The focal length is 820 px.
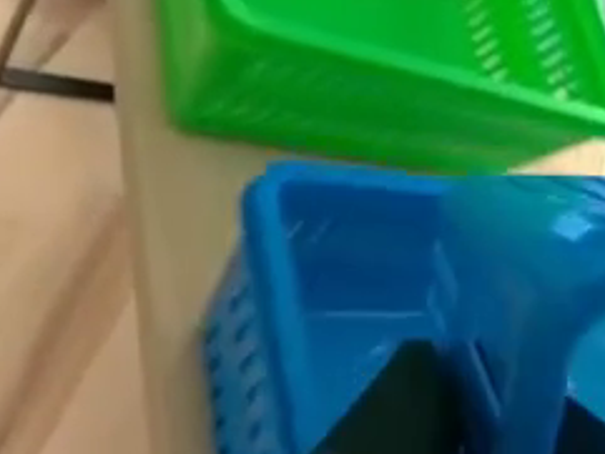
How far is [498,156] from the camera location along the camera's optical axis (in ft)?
0.91

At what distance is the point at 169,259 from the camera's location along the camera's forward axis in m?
0.22

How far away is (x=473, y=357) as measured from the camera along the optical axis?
8.2cm

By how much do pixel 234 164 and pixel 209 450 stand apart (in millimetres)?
85

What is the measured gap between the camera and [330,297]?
0.22 m

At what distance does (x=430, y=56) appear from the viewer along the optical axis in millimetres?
315

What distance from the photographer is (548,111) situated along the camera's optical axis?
0.25 m

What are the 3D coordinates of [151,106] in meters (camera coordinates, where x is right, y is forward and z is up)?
(-0.043, 0.242, 0.035)

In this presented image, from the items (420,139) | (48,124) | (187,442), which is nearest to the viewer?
(187,442)

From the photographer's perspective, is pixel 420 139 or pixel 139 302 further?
pixel 420 139

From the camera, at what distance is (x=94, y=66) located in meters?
0.42

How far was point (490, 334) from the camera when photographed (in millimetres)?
76

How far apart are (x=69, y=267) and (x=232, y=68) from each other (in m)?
0.18

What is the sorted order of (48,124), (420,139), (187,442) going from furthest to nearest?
1. (48,124)
2. (420,139)
3. (187,442)

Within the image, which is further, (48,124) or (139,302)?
(48,124)

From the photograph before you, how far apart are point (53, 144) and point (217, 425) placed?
0.741 ft

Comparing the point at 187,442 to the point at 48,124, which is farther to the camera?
the point at 48,124

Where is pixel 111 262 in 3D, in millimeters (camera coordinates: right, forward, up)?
(-85, 379, -16)

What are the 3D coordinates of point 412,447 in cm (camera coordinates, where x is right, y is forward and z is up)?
(1.0, 7.3, -2.0)

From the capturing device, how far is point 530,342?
67 millimetres

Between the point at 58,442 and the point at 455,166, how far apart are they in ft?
0.62

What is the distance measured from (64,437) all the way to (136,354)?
0.05m

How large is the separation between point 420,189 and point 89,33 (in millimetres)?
272
